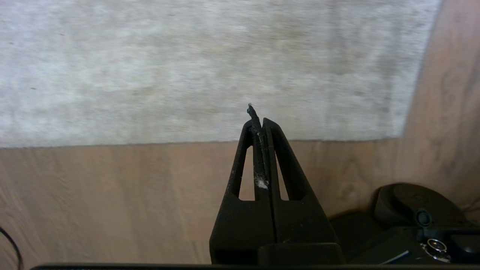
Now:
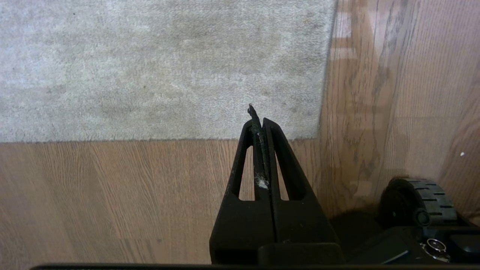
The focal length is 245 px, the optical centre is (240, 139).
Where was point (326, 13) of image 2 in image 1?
[431, 11]
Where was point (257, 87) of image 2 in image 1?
[349, 87]
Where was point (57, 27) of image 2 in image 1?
[153, 29]
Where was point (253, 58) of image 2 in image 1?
[349, 58]
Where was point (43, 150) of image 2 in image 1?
[120, 153]
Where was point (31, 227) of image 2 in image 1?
[98, 229]
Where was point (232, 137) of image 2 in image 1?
[318, 138]
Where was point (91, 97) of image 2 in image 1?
[178, 98]
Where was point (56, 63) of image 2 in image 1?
[146, 65]
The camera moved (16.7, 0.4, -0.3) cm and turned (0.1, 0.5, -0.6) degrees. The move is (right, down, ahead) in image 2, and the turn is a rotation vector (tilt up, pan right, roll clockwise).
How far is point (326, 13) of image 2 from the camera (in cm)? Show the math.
Match in image 1: (431, 11)
Lens distortion: small
With the camera's turn undone = (431, 11) rotated by (-0.1, -0.5, 0.6) degrees = (429, 14)
Parallax in x = 429 − 326 = 103 px
Pixels from centre = 429 − 240 = 189 px
Depth = (focal length × move right − pixels from centre × move ahead) ÷ parallax = (245 × 16.7 − 189 × (-0.3)) ÷ 103 = (4091.5 − (-56.7)) ÷ 103 = 4148.2 ÷ 103 = 40.3 cm
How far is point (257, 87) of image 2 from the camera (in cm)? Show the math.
Match in image 1: (349, 87)
Lens distortion: small
With the camera's turn undone = (349, 87) rotated by (-0.1, -0.5, 0.6) degrees = (347, 89)
Parallax in x = 347 − 257 = 90 px
Pixels from centre = 347 − 240 = 107 px
Depth = (focal length × move right − pixels from centre × move ahead) ÷ parallax = (245 × 16.7 − 107 × (-0.3)) ÷ 90 = (4091.5 − (-32.1)) ÷ 90 = 4123.6 ÷ 90 = 45.8 cm
